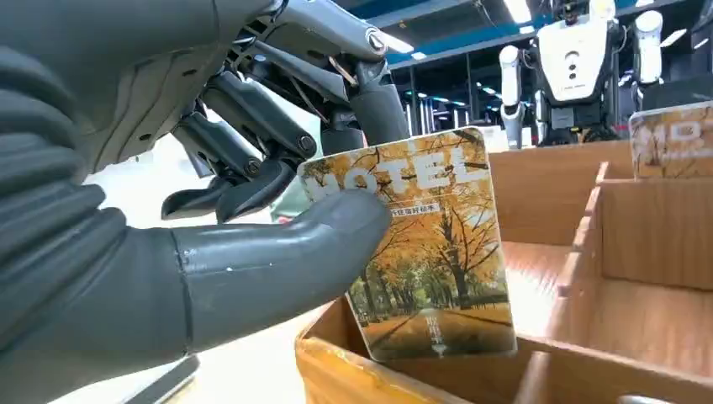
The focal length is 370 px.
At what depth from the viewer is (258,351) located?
0.292 m

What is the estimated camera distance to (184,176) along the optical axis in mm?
569

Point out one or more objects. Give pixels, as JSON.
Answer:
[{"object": "card", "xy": [421, 244]}]
